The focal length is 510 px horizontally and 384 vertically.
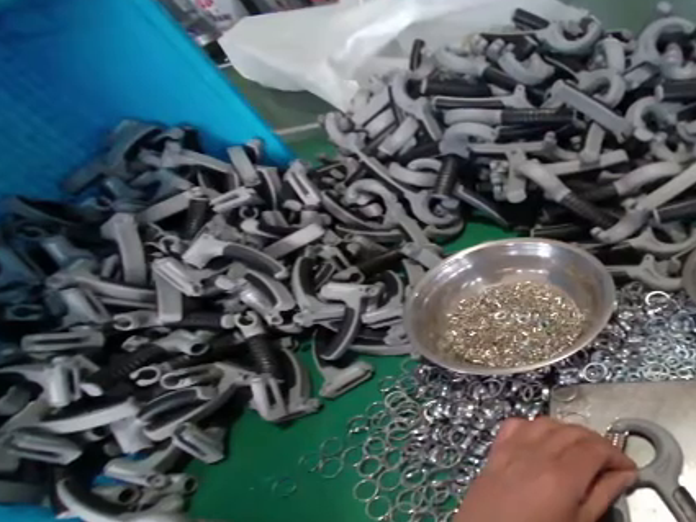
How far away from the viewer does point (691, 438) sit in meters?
0.301

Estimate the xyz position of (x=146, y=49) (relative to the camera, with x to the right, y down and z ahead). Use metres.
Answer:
(-0.200, -0.305, 0.697)

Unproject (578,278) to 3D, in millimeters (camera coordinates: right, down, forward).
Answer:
(200, 19, 415)

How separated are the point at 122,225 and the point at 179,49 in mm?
270

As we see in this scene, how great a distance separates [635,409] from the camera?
0.340 m

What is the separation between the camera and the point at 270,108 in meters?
1.327

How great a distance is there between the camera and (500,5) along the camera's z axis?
89.0cm

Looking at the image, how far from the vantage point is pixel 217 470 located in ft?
1.694

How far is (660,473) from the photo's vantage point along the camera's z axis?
282 mm

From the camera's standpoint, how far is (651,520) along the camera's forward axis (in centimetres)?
28.2

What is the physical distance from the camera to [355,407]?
0.496m

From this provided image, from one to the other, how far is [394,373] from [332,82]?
71.6 centimetres

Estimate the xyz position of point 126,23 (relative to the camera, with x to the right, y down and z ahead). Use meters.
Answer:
(-0.210, -0.328, 0.675)

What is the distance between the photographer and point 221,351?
1.953ft
